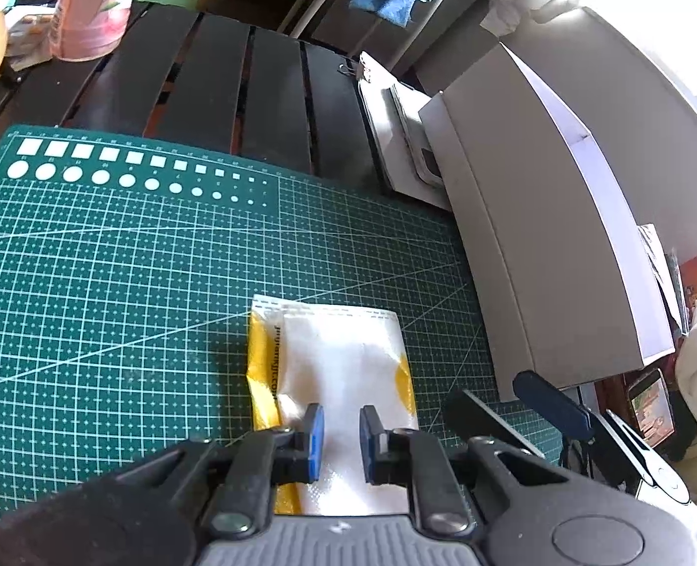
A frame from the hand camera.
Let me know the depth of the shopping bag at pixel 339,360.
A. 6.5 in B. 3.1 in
A.
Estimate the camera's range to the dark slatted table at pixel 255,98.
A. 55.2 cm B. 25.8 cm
B.
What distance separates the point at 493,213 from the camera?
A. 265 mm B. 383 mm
A.
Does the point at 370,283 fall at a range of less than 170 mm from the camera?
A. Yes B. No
B.
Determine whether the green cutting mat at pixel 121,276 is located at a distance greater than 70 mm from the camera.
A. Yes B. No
A.
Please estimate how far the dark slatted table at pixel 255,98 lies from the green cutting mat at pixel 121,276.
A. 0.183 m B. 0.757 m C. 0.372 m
A.
